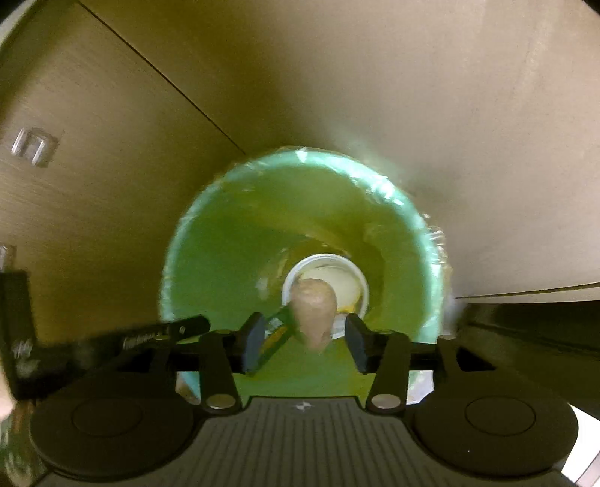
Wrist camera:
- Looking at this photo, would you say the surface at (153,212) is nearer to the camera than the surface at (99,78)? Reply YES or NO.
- NO
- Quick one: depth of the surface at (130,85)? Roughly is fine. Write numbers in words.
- eighteen centimetres
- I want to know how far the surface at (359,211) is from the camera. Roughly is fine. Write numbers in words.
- thirty-one centimetres
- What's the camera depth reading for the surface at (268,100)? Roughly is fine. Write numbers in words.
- twenty-three centimetres
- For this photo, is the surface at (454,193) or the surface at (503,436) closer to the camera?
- the surface at (503,436)
